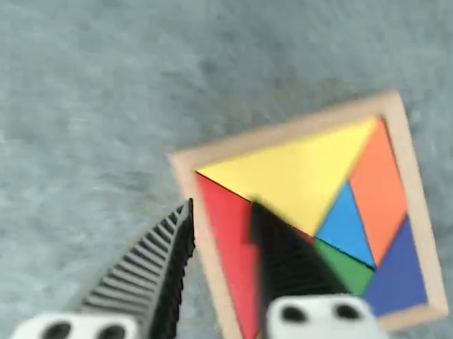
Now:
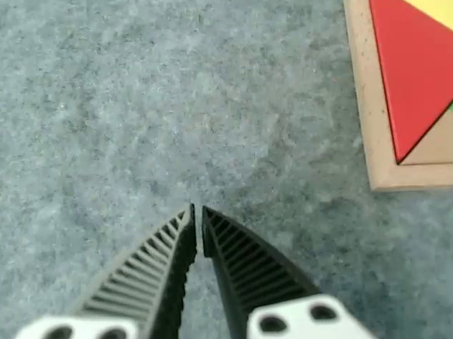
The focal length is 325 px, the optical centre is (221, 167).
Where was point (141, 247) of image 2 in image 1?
on the gripper
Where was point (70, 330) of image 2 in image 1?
on the gripper
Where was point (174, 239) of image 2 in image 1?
on the gripper
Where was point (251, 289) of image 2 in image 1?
on the gripper
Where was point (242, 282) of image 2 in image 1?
on the gripper
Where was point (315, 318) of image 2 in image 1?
on the gripper
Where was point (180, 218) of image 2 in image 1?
on the gripper
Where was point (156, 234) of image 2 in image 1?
on the gripper
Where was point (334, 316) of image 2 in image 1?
on the gripper
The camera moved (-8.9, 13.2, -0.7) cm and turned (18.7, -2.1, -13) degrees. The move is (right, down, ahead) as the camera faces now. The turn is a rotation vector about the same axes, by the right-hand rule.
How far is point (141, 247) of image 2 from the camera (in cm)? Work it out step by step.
Match in image 1: it moves with the camera, so can't triangulate
Estimated depth ≈ 10.1 cm
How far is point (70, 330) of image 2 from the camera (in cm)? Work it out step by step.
Match in image 1: it moves with the camera, so can't triangulate
Estimated depth ≈ 7.0 cm
